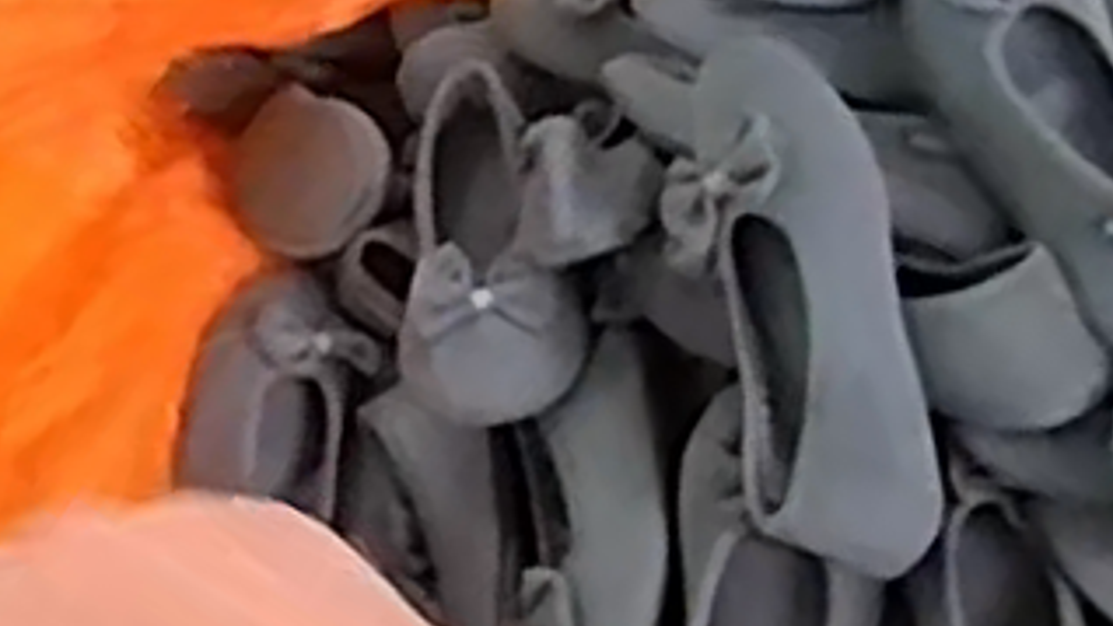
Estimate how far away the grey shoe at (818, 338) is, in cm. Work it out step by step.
Edge pixels: (724, 39), (886, 581)
Real size parallel to the image plane ≈ 25.9 cm
Size in pixels = √((886 − 724)² + (581 − 39)²) = 566 px
Focal length ≈ 2010 px
Depth = focal length × real size / size in pixels = 2010 × 25.9 / 566 = 92.0 cm
